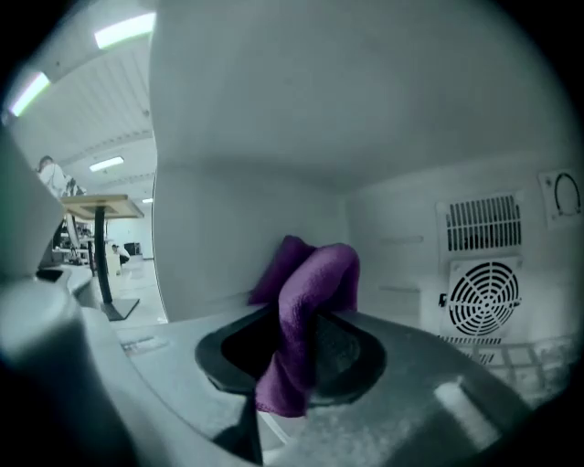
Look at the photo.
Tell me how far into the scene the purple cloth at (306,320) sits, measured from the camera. About 8.4 cm
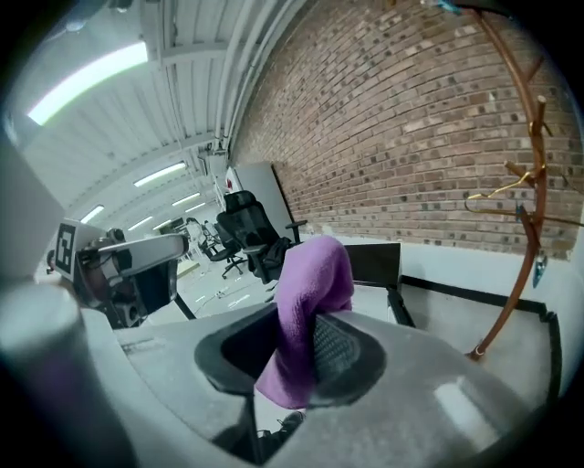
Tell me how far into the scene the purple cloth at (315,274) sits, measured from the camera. About 9.4 cm
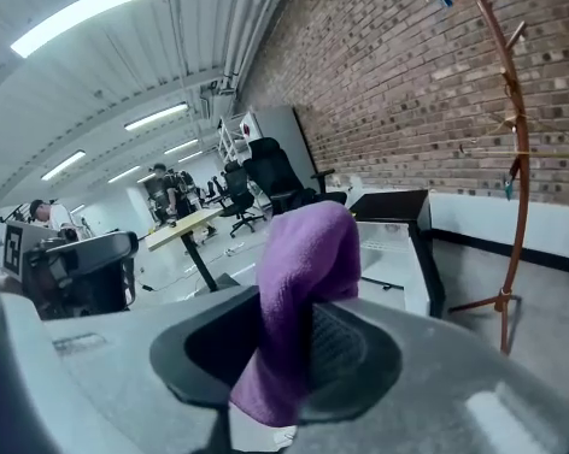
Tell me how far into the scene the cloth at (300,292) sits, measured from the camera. About 9.6 cm
